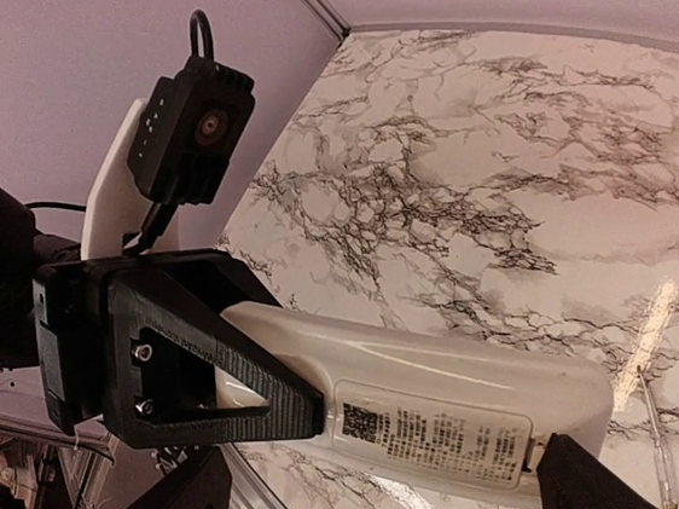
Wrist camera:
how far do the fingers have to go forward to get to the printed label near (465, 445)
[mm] 9 mm in the pointing direction.
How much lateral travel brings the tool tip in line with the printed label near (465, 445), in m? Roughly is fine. From here, 0.02 m right.
